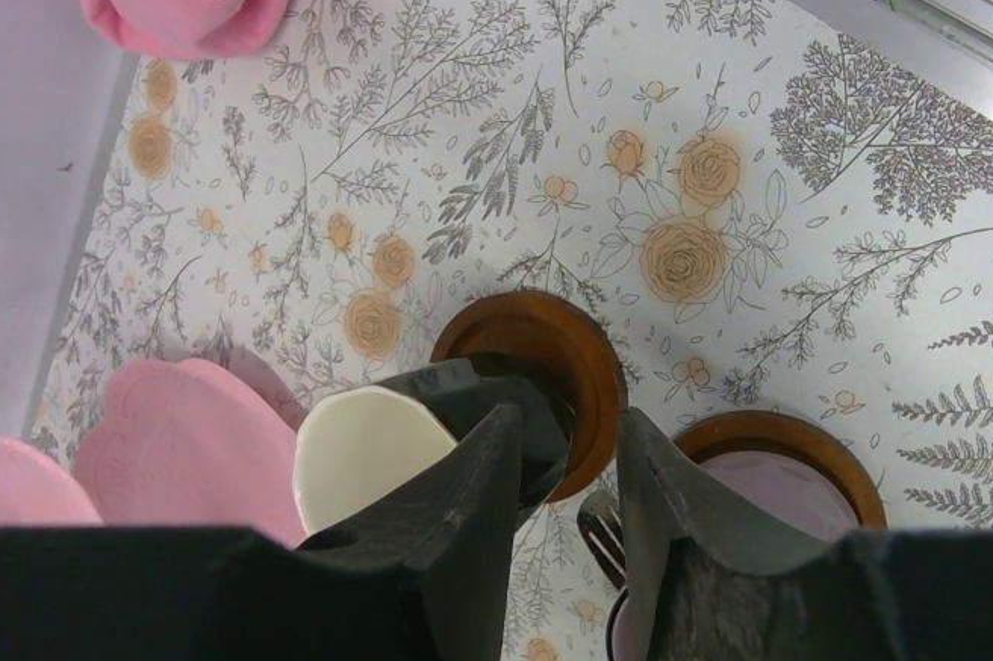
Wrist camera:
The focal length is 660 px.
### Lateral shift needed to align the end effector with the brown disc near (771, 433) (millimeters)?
87 right

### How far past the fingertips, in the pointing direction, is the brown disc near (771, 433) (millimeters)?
70

